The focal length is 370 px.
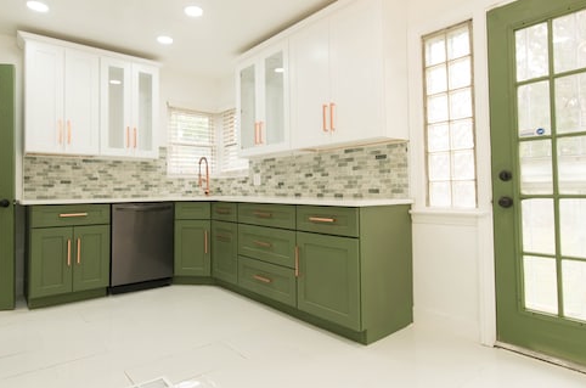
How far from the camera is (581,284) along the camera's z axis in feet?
7.15

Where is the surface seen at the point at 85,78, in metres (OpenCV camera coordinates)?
(-2.06, -1.15, 3.48)

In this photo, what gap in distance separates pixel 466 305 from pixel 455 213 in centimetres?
61

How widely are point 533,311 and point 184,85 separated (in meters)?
4.17

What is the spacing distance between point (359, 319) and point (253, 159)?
8.01 ft

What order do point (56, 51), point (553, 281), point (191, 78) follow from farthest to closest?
point (191, 78)
point (56, 51)
point (553, 281)

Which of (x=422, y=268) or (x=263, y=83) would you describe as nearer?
(x=422, y=268)

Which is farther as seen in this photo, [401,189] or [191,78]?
[191,78]

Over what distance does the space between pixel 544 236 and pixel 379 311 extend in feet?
3.47

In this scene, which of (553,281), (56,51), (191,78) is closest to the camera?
(553,281)

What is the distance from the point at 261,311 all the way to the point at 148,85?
2.72m

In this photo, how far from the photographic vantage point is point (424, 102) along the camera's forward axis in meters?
2.83

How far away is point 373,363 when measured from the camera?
2.20m

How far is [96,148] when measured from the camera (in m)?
3.55

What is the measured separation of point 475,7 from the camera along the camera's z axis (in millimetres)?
2513

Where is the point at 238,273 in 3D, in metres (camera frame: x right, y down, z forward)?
(-0.50, 0.72, 3.40)

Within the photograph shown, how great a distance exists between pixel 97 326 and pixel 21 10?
2.64 metres

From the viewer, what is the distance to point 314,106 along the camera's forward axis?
121 inches

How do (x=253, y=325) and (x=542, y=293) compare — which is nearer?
(x=542, y=293)

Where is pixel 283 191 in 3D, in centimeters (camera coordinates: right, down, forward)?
(-11, -3, 399)

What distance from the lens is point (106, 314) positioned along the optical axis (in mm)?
2899

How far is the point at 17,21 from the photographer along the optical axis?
9.95 feet

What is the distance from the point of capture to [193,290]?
12.0 ft
